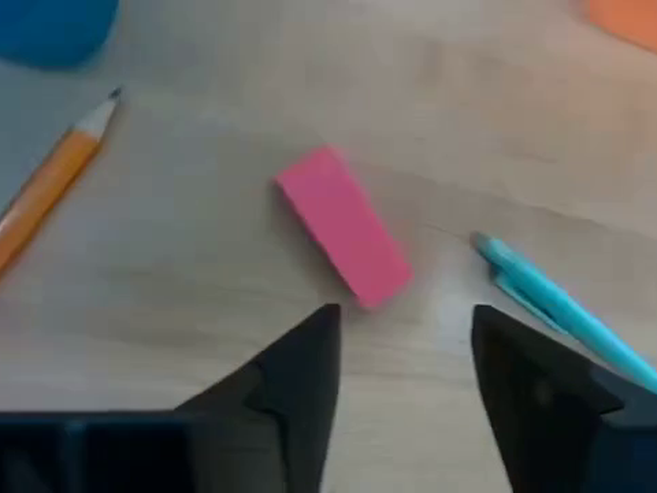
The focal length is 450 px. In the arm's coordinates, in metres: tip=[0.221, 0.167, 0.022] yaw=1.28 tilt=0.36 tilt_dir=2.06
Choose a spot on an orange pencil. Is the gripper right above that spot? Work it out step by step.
Orange pencil: pixel (15, 226)
Where the gripper would land: (380, 300)
Offset right in the picture ≈ -0.097 m
Offset up in the picture ≈ 0.024 m
Picture right, in the arm's axes = (cos(yaw), sin(yaw)) = (cos(1.28), sin(1.28)) = (0.287, 0.958)
Picture up, in the arm's axes = (-sin(yaw), cos(yaw)) = (-0.958, 0.287)
Move = offset right · picture right + offset up · picture up = -0.097 · (0.287, 0.958) + 0.024 · (-0.958, 0.287) = (-0.051, -0.086) m
Goal = tip + move = (0.221, 0.167) + (-0.051, -0.086) = (0.170, 0.081) m
Length of the move = √((-0.051)² + (-0.086)²) = 0.100 m
Lined up (within 0.02 m)? 0.100 ≥ 0.02, so no
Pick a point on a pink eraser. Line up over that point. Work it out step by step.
Pink eraser: pixel (341, 226)
Where the gripper would land: (380, 300)
Offset right in the picture ≈ -0.012 m
Offset up in the picture ≈ 0.023 m
Picture right, in the arm's axes = (cos(yaw), sin(yaw)) = (cos(1.28), sin(1.28)) = (0.287, 0.958)
Picture up, in the arm's axes = (-sin(yaw), cos(yaw)) = (-0.958, 0.287)
Move = offset right · picture right + offset up · picture up = -0.012 · (0.287, 0.958) + 0.023 · (-0.958, 0.287) = (-0.025, -0.005) m
Goal = tip + move = (0.221, 0.167) + (-0.025, -0.005) = (0.196, 0.162) m
Length of the move = √((-0.025)² + (-0.005)²) = 0.025 m
Lined up before moving (within 0.02 m)? 0.025 ≥ 0.02, so no
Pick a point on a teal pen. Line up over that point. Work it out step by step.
Teal pen: pixel (583, 329)
Where the gripper would land: (380, 300)
Offset right in the picture ≈ 0.078 m
Offset up in the picture ≈ -0.016 m
Picture right, in the arm's axes = (cos(yaw), sin(yaw)) = (cos(1.28), sin(1.28)) = (0.287, 0.958)
Picture up, in the arm's axes = (-sin(yaw), cos(yaw)) = (-0.958, 0.287)
Move = offset right · picture right + offset up · picture up = 0.078 · (0.287, 0.958) + (-0.016) · (-0.958, 0.287) = (0.038, 0.070) m
Goal = tip + move = (0.221, 0.167) + (0.038, 0.070) = (0.259, 0.237) m
Length of the move = √(0.038² + 0.070²) = 0.080 m
Lined up before moving (within 0.02 m)? 0.080 ≥ 0.02, so no
